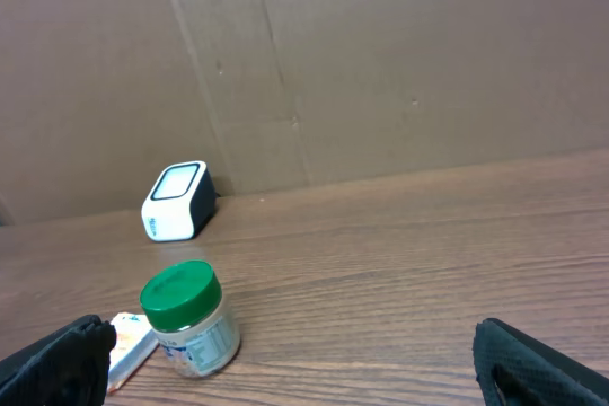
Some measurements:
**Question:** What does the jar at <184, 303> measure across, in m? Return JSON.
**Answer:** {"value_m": 0.062}

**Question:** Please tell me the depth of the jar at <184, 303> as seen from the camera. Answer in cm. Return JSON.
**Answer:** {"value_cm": 29.1}

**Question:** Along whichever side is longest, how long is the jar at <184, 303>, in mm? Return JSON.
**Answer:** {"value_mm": 101}

